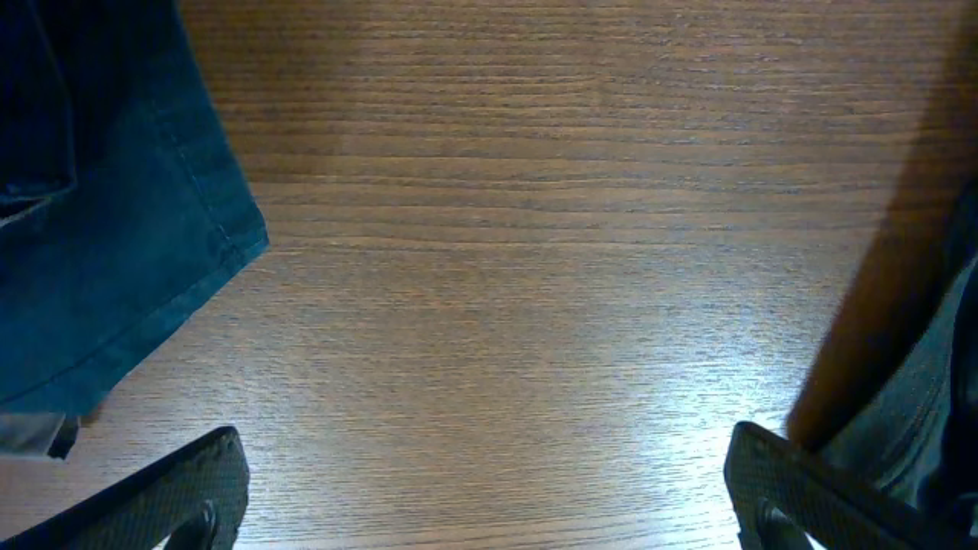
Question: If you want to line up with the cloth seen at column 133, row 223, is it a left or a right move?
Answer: left

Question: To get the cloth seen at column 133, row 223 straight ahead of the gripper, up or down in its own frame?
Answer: up

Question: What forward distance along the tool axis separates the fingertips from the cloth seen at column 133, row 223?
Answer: 4.1 cm

